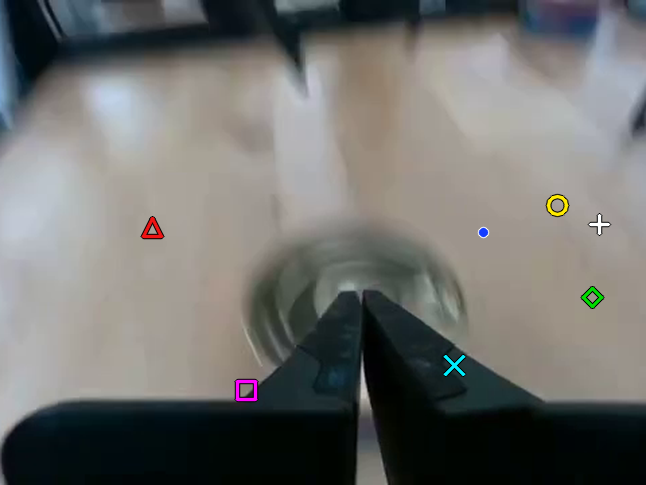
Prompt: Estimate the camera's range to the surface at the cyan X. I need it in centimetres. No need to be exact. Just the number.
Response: 7

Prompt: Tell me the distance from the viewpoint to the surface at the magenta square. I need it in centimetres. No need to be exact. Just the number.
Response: 19

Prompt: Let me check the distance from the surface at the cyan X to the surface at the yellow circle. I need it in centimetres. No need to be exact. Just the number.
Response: 23

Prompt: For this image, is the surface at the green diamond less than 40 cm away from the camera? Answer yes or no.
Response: Yes

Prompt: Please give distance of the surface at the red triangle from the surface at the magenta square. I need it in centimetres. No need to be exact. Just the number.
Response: 13

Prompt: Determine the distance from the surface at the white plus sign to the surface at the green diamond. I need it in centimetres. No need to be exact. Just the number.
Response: 6

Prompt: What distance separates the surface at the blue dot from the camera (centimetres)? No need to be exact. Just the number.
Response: 25

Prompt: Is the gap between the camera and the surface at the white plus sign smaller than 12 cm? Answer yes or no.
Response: No

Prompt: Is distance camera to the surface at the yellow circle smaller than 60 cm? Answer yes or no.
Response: Yes

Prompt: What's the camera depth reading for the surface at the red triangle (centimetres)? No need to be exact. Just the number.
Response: 27

